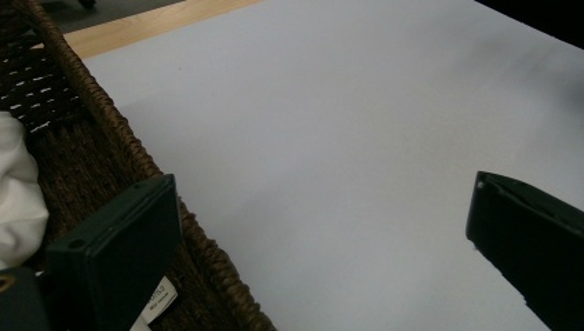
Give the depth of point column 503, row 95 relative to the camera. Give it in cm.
37.0cm.
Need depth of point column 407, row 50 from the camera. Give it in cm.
40.8cm.
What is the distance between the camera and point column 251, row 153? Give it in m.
0.279m.
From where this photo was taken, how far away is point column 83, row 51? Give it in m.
0.367m.
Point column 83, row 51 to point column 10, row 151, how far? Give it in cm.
21.6cm.
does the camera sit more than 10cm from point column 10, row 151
Yes.
